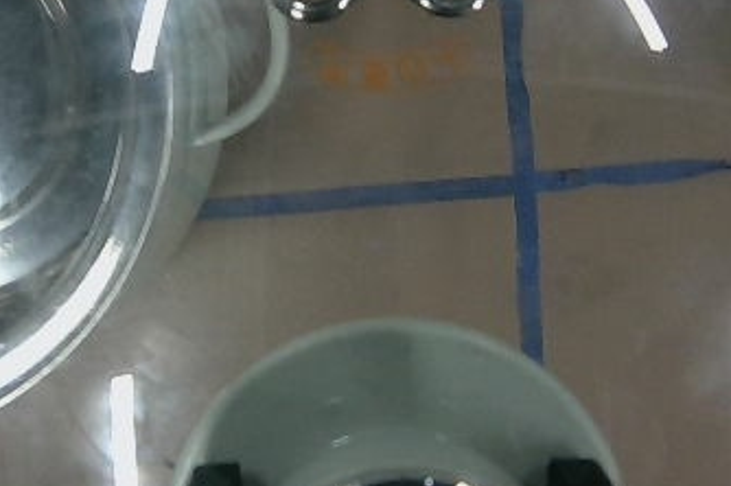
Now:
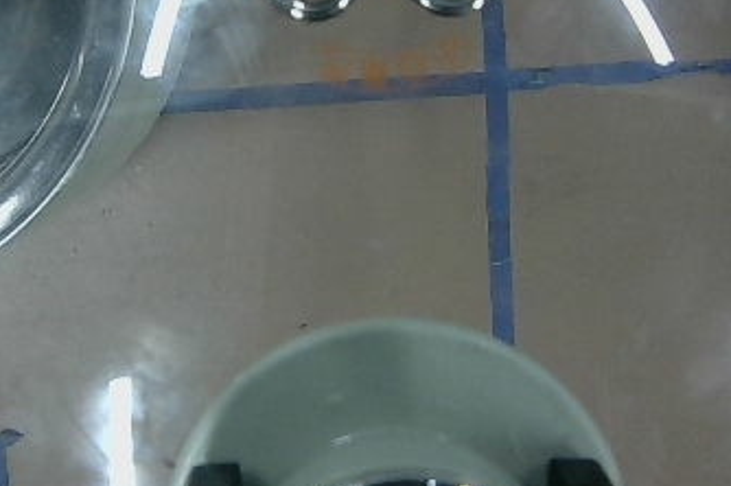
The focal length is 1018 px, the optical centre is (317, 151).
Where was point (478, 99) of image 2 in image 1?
[511, 197]
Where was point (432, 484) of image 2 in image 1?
moved
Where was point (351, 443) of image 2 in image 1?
moved
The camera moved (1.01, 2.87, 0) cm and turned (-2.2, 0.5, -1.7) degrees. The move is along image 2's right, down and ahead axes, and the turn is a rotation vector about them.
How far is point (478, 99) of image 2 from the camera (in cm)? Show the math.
Same point in image 1: (511, 197)
Lens distortion: small
Corrected for the turn = (511, 197) rotated by (2.2, -0.5, 1.7) degrees = (501, 163)
Shift in y = 163 - 99 = 64 px
Pixels from centre = 163 - 151 = 12 px
Depth = (focal length * move down - pixels from centre * move ahead) / shift = (1018 * 2.87 - 12 * 0) / 64 = (2921.66 - 0) / 64 = 2921.66 / 64 = 45.7 cm
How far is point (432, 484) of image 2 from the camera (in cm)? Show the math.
Same point in image 1: it moved, so can't triangulate
Depth by eye ≈ 13.0 cm
